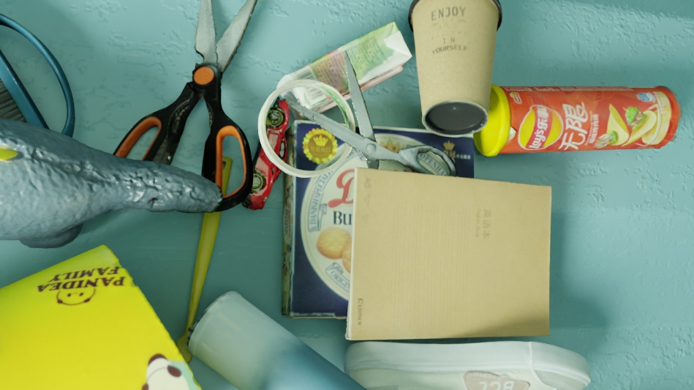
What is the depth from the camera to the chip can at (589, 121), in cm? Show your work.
Edge pixels: (486, 122), (679, 122)
Physical size across the view ≈ 20.2 cm
Size in the image = 679 − 486 = 193 px
Focal length ≈ 670 px
Depth = focal length × physical size / size in the image = 670 × 20.2 / 193 = 70.1 cm
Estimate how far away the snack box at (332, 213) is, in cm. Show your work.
Edge pixels: (309, 121), (309, 317)
Physical size across the view ≈ 18.6 cm
Size in the image = 317 − 121 = 196 px
Depth = focal length × physical size / size in the image = 670 × 18.6 / 196 = 63.6 cm
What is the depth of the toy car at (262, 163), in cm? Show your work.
Edge pixels: (283, 100), (255, 209)
Physical size across the view ≈ 10.3 cm
Size in the image = √((283 − 255)² + (209 − 100)²) = 113 px
Depth = focal length × physical size / size in the image = 670 × 10.3 / 113 = 61.1 cm
